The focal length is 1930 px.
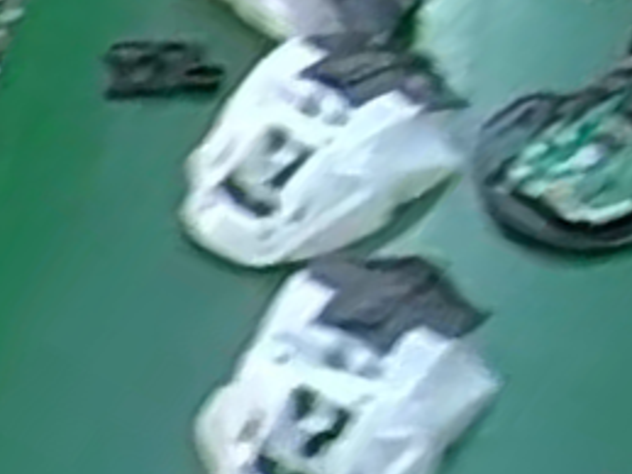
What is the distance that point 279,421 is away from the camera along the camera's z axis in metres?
0.566

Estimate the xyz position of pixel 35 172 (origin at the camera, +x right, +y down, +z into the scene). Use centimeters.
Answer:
(-10.1, -2.3, 69.3)

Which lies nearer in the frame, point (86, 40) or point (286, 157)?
point (286, 157)

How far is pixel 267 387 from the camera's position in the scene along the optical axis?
56.7 cm

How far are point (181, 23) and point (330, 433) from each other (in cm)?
20.5

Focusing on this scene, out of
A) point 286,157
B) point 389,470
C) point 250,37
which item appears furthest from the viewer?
point 250,37

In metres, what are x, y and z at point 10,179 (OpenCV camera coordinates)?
(-0.111, -0.021, 0.699)

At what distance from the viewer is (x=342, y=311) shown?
582 mm

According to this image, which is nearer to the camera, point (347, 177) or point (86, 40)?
point (347, 177)

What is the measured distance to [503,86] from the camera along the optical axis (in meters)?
0.698

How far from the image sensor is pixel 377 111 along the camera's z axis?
64.5cm

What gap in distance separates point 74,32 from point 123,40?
0.066 feet

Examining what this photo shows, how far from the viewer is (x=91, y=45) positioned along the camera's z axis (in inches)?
27.74

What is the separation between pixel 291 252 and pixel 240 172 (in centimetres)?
3.3

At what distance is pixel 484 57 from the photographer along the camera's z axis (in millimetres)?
708

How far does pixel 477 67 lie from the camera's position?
27.76 inches

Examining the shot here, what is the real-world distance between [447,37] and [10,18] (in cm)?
16.2

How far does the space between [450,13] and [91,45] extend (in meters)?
0.135

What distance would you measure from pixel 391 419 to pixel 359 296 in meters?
0.043

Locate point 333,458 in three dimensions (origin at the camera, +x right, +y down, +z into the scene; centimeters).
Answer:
(0.5, 6.4, 56.2)

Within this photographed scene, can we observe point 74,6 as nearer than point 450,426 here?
No

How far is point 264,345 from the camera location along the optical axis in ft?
1.876

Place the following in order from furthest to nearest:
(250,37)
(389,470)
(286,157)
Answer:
(250,37) → (286,157) → (389,470)
